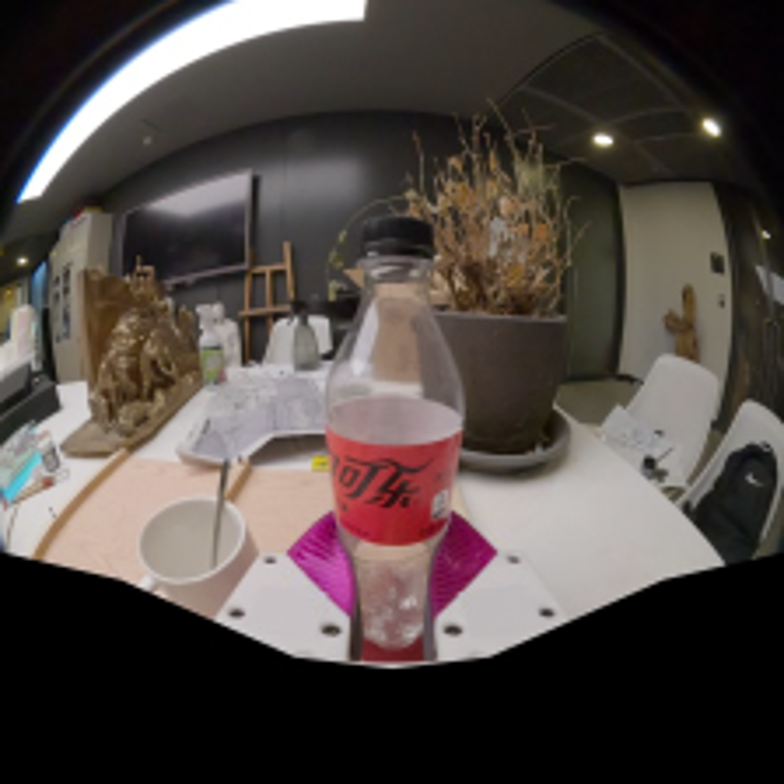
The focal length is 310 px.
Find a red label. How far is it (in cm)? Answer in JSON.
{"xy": [386, 495], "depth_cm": 9.3}
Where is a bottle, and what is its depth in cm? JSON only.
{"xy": [397, 411], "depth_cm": 8.8}
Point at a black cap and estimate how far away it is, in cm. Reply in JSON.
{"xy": [386, 236], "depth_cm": 8.8}
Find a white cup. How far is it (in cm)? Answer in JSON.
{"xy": [176, 547], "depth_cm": 17.0}
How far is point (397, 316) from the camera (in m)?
0.092
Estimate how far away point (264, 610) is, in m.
0.062
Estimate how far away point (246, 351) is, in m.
2.321
